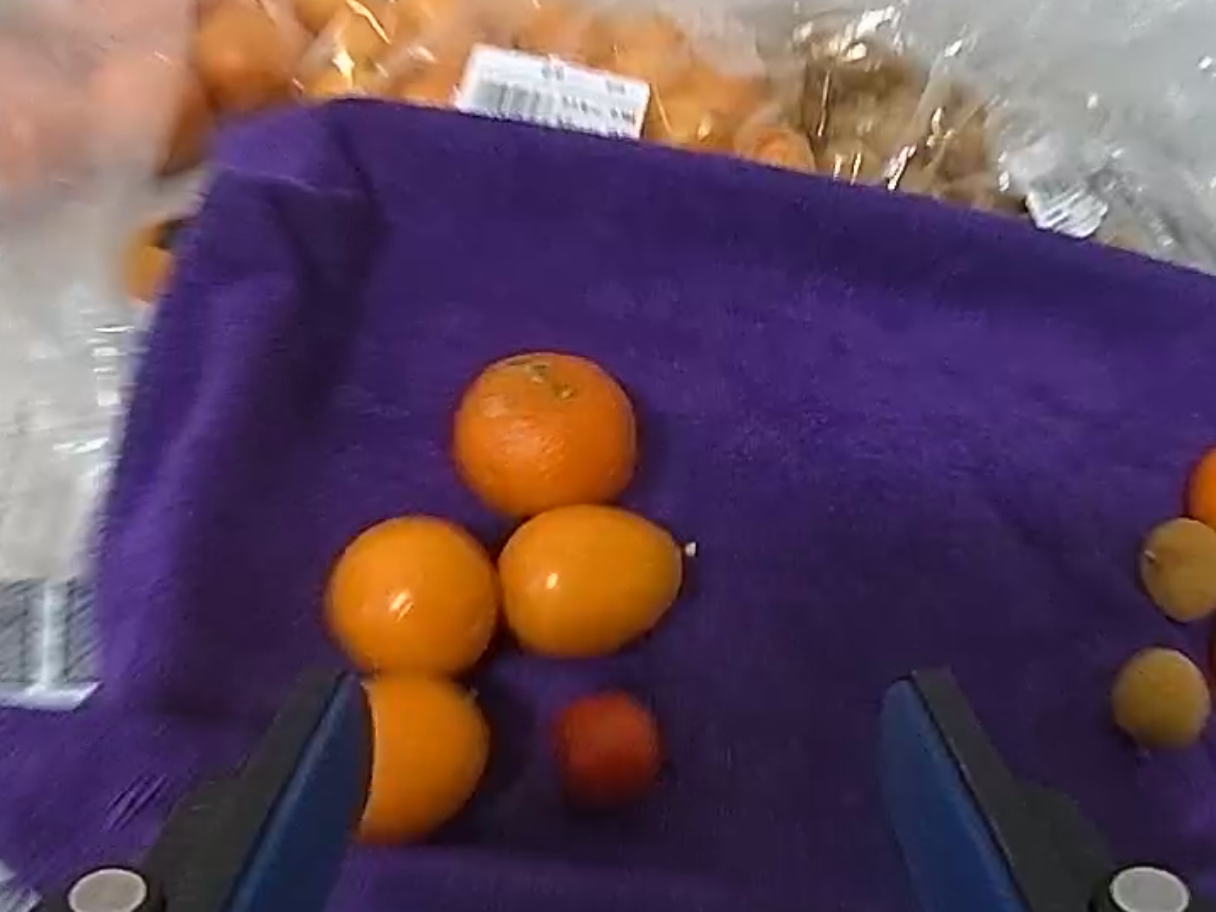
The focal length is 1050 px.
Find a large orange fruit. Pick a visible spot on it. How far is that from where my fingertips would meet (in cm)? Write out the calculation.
Where the fingertips would meet: at (626, 693), depth ≈ 13.1 cm
Large orange fruit: at (545, 426), depth ≈ 22.5 cm
Ahead = object depth − fingertip depth = 22.5 − 13.1 = 9.4 cm
Right of the fingertips ≈ -1.8 cm
Down from the fingertips ≈ -3.4 cm
Total distance = √(ahead² + right² + down²) = √(9.4² + (-1.8)² + (-3.4)²) = 10.2 cm
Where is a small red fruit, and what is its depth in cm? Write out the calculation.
Position in the image: (602, 741)
Edges: (556, 759), (659, 739)
Size in the image = √((659 − 556)² + (759 − 739)²) = 105 px
True size ≈ 2.0 cm
Depth = focal length × true size ÷ size in the image = 1050 × 2.0 ÷ 105 = 20.0 cm
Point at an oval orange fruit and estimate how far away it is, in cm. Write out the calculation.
Position in the image: (412, 594)
Edges: (325, 589), (498, 601)
Size in the image = √((498 − 325)² + (601 − 589)²) = 173 px
True size ≈ 3.4 cm
Depth = focal length × true size ÷ size in the image = 1050 × 3.4 ÷ 173 = 20.6 cm
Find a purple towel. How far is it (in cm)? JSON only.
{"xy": [922, 426], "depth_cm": 28.7}
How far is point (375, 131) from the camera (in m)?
0.275
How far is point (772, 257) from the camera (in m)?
0.302
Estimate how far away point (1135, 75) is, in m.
0.349
